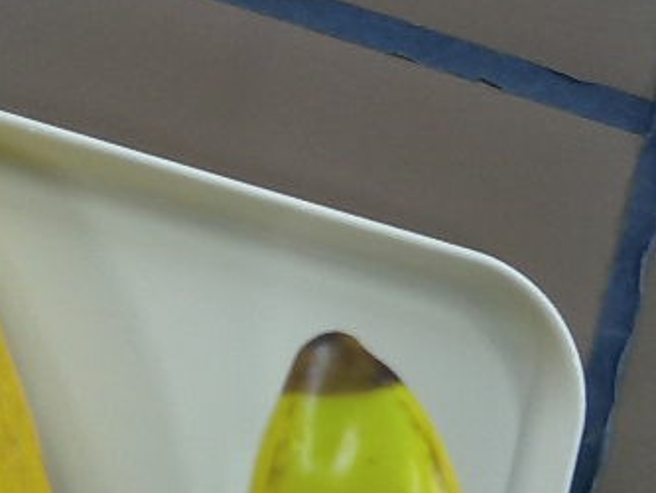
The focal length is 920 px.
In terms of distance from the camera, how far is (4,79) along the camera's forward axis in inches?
8.97

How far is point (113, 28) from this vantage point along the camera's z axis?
23.2 cm

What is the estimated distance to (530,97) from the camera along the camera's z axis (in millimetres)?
241

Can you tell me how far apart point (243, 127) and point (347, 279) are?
0.154 ft

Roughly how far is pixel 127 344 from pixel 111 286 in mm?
15

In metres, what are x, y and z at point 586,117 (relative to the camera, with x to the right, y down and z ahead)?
(0.067, -0.034, 0.241)

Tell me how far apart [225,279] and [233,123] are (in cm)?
4.0

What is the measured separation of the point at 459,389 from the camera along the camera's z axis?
0.229 m

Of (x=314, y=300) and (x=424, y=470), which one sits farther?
(x=314, y=300)

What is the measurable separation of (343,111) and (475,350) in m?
0.069

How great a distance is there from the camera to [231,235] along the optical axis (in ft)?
0.746

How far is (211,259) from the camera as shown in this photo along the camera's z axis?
22.7cm

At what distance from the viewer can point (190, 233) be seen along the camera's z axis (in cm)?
22.7

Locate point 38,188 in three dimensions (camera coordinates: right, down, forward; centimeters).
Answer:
(-7.2, -1.4, 22.5)

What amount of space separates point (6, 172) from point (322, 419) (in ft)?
0.411

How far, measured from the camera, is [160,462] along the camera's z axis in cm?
22.2

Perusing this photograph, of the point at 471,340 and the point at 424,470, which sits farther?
the point at 471,340

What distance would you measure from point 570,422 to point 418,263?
0.172 feet

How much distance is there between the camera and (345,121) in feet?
0.772

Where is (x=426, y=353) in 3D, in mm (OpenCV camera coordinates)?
(24, 27, 229)
